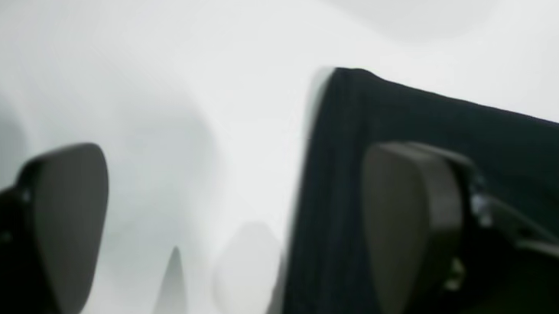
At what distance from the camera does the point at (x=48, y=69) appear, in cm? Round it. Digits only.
21
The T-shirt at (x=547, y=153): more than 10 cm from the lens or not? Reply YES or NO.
YES
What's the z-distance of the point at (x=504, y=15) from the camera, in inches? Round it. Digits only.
9
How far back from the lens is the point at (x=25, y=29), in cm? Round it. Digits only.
21
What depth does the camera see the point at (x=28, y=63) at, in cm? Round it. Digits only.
21
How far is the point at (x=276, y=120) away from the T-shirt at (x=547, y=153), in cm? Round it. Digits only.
13
